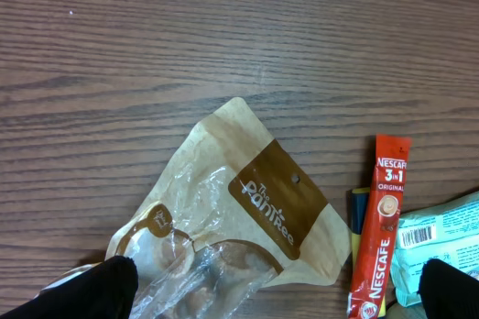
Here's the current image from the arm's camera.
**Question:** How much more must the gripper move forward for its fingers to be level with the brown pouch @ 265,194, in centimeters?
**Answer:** approximately 10.7 centimeters

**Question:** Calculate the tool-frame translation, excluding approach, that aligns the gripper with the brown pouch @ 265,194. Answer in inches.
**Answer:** left: 0.4 inches; down: 1.3 inches

